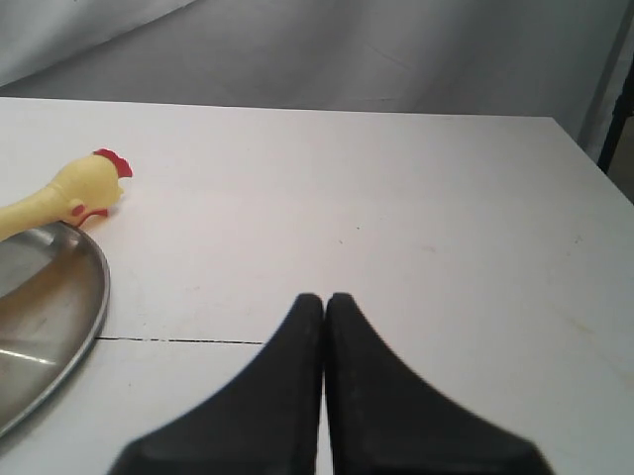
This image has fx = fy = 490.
sensor-to-dark upright bar @ (623, 107) distance (centimeters): 96.3
the spot at pixel (262, 425) vs the spot at pixel (630, 74) closest: spot at pixel (262, 425)
larger camera distance the spot at pixel (124, 123) or the spot at pixel (602, 424): spot at pixel (124, 123)
the spot at pixel (294, 311) distance from lens (centimeters): 10.5
est. distance the dark upright bar @ (623, 107) to the spot at pixel (621, 358) (centimeters): 80.1
the spot at pixel (333, 83) depth value (centimeters): 90.9
the spot at pixel (124, 123) to the spot at pixel (602, 424) dist (centimeters): 59.0
distance the spot at pixel (294, 311) to the spot at pixel (262, 425) (centimeters): 4.5
